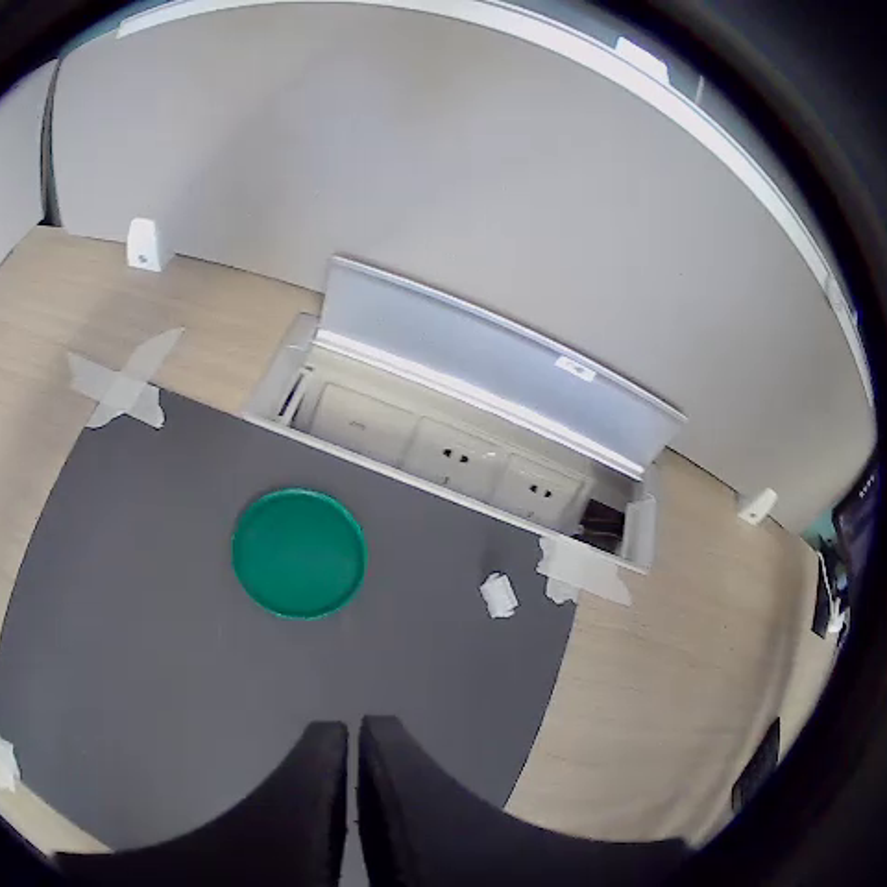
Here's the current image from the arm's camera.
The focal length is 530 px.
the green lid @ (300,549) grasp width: 86 mm.
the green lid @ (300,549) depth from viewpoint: 332 mm.
